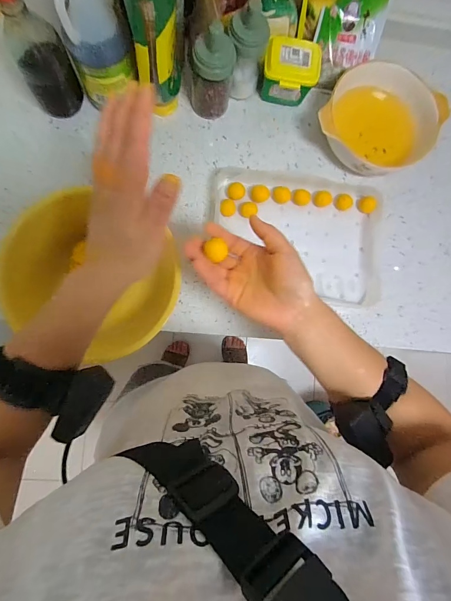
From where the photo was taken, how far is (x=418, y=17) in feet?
1.995

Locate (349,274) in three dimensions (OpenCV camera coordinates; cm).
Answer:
(21.5, -4.4, 57.0)

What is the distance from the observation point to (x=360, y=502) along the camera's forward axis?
197 millimetres

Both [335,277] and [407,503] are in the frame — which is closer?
[407,503]

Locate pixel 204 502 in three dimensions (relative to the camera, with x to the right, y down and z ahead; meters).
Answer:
(-0.013, 0.119, 0.193)

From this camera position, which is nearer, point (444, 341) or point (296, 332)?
point (296, 332)

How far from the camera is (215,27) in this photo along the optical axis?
44.8 centimetres

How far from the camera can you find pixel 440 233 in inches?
23.90

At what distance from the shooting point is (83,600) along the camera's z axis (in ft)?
0.483

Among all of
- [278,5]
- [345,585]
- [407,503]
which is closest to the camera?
[345,585]

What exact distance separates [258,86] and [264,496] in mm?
626

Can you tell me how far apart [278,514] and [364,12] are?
0.746 meters

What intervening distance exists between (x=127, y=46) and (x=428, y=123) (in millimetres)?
491

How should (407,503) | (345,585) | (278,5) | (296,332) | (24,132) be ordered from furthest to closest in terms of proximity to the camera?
(24,132) → (278,5) → (296,332) → (407,503) → (345,585)

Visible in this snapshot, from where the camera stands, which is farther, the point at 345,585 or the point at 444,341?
the point at 444,341

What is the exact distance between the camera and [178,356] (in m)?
1.301

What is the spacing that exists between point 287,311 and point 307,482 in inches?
6.53

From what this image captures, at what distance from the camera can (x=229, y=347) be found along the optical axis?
1.348 meters

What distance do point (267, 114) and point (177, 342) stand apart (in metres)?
0.914

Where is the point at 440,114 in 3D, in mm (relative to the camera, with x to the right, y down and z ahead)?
(369, -319, 564)

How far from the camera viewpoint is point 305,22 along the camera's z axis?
1.883 ft

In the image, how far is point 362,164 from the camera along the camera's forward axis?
21.27 inches

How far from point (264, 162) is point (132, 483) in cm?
54.1
